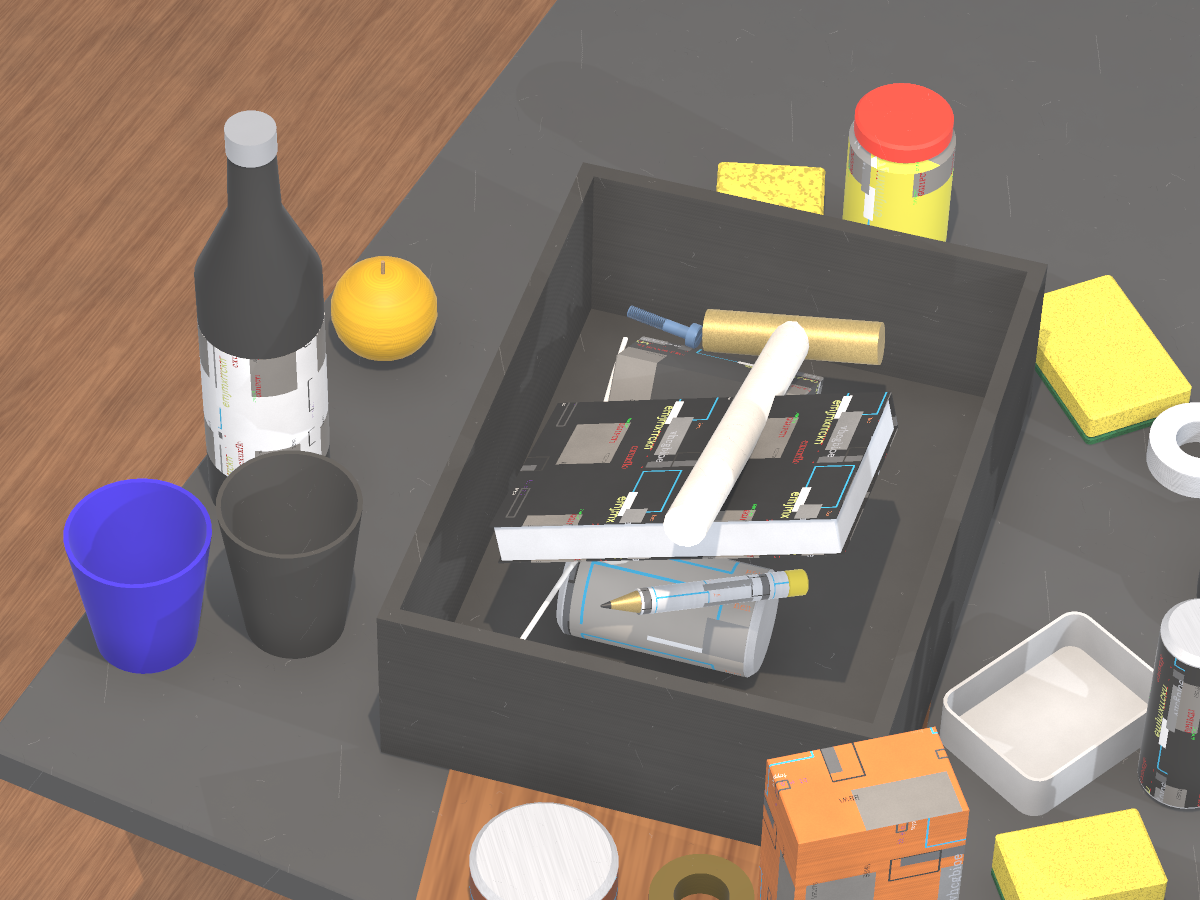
Is the sponge at <1104, 361> more than 14 feet from where the picture was taken?
=> no
Estimate the camera's range to the book at <650, 451>.
=> roughly 8.6 feet
How far is the bottle at <259, 315> from where the picture was taken?
=> roughly 8.5 feet
How far is the can at <669, 632> from me, looking through this camera?
=> roughly 8.6 feet
Is pixel <754, 626> more in the foreground than pixel <116, 254>?
=> yes
How far off is pixel <567, 453> from whoever took this picture?
=> roughly 8.6 feet
Could you estimate how far pixel <72, 604> is from the camera?
=> roughly 12.1 feet
In terms of distance to the camera, which is greater: pixel <963, 809> or pixel <1079, 500>?
=> pixel <1079, 500>
